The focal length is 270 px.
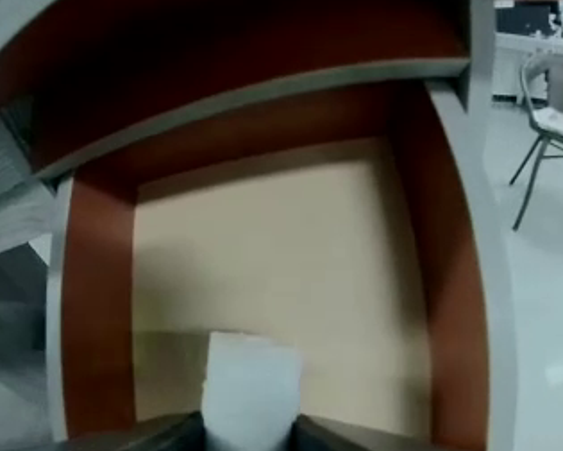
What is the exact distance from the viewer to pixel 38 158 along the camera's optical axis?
0.348ft

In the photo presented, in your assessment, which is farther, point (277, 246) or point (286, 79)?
point (277, 246)

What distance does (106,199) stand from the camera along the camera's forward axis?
140 mm

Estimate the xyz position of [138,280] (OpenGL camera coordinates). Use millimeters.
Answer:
(-88, -31, -149)

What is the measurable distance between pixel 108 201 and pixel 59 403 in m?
0.112

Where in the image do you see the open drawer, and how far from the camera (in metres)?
(95,305), 0.115 metres

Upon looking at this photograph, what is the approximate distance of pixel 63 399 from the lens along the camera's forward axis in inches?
3.08

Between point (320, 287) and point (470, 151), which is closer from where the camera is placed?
point (470, 151)

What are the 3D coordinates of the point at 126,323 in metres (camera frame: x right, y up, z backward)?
(-0.092, -0.055, -0.135)

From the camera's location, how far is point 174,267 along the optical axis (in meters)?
0.148

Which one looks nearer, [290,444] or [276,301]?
[290,444]

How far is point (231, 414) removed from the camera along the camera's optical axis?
73 mm

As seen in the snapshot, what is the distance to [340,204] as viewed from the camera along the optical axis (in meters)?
0.147

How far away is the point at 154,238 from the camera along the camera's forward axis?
15.6 cm

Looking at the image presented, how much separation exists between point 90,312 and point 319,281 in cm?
11.9

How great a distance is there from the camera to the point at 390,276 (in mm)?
132

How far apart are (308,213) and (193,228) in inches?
2.61

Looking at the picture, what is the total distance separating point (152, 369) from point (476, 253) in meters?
0.166
